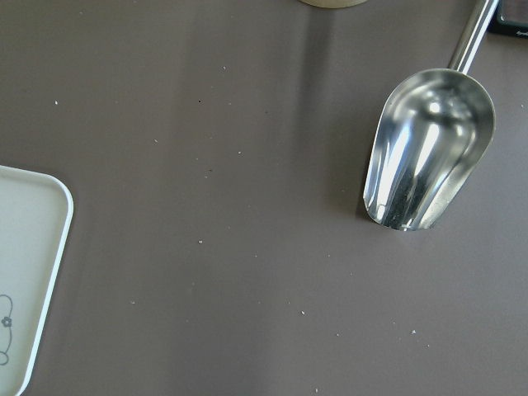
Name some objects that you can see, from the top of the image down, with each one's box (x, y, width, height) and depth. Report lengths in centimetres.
1. metal scoop: [363, 0, 135, 230], 35.8 cm
2. white tray: [0, 166, 73, 230], 37.9 cm

